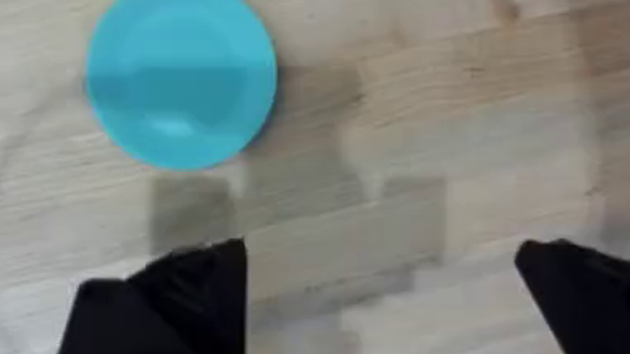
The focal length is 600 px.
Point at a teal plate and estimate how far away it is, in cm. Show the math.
Pixel: (181, 70)
Edge pixels: (85, 73), (276, 73)
Apparent size = 276 - 85 = 191 px
True size: about 11.7 cm
Distance from the camera = focal length * true size / apparent size = 600 * 11.7 / 191 = 36.8 cm
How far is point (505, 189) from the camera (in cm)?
40.1
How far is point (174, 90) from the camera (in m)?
0.372
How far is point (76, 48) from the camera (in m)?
0.368
